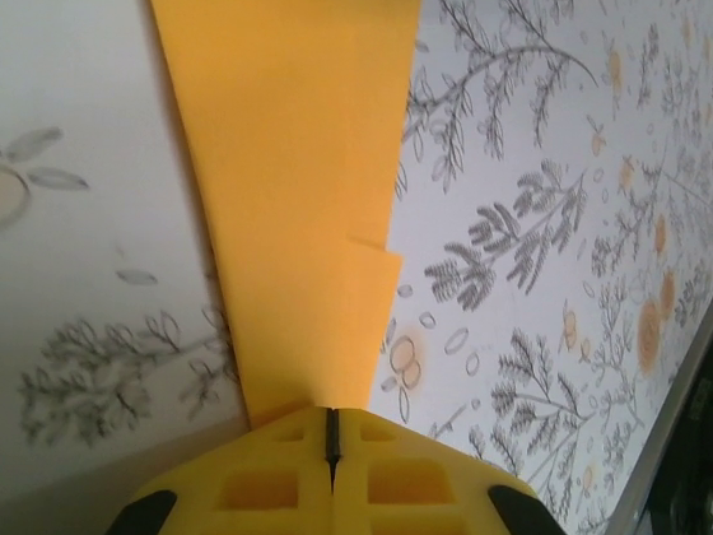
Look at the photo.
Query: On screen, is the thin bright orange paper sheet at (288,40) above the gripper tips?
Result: Yes.
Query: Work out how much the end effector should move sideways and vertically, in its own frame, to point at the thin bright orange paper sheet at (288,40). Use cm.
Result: Left: 0.8 cm / up: 6.7 cm.
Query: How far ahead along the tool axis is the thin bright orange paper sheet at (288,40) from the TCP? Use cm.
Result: About 2.4 cm.
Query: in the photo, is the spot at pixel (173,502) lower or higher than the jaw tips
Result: Lower.
